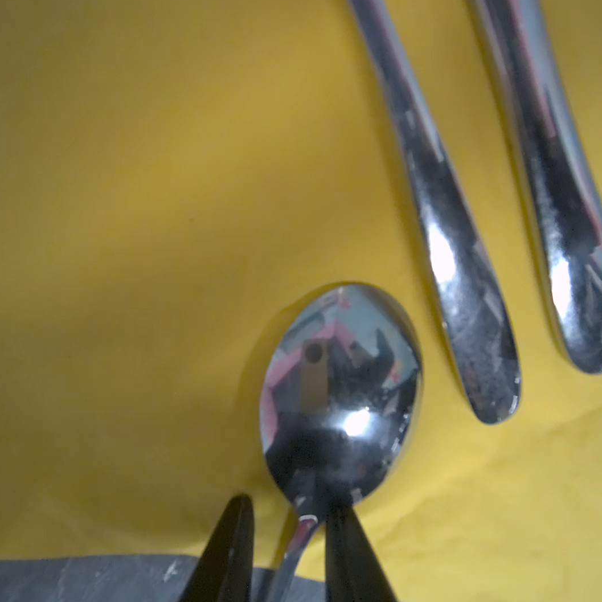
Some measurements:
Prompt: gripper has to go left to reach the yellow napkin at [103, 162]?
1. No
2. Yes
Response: 2. Yes

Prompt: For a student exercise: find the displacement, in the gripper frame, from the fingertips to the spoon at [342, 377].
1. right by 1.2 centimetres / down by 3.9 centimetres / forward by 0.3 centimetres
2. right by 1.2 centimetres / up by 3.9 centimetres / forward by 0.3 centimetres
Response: 2. right by 1.2 centimetres / up by 3.9 centimetres / forward by 0.3 centimetres

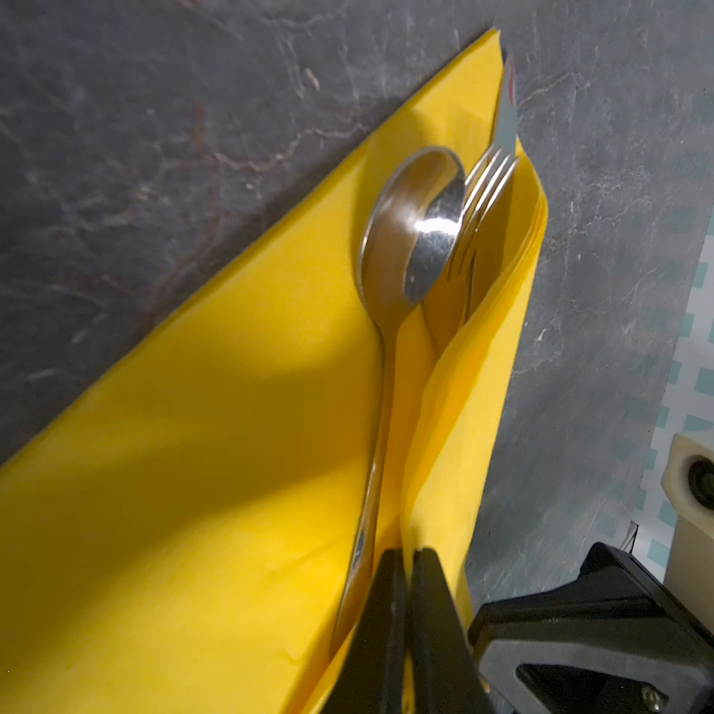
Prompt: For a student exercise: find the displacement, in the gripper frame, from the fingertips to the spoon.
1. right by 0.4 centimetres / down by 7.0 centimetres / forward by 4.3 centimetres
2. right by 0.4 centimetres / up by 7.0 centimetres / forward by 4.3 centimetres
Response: 2. right by 0.4 centimetres / up by 7.0 centimetres / forward by 4.3 centimetres

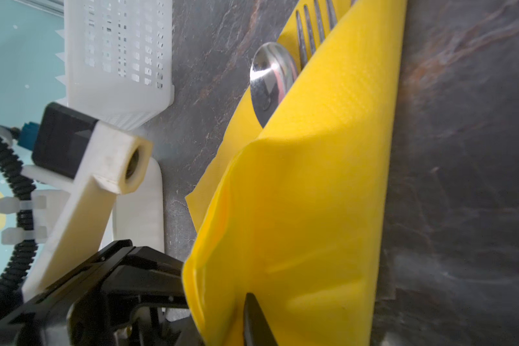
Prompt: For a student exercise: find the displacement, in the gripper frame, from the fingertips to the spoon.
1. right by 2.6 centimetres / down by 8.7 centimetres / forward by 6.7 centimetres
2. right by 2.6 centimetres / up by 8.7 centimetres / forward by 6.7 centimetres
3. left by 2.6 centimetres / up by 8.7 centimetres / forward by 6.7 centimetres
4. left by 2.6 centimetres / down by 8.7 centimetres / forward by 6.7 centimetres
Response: 2. right by 2.6 centimetres / up by 8.7 centimetres / forward by 6.7 centimetres

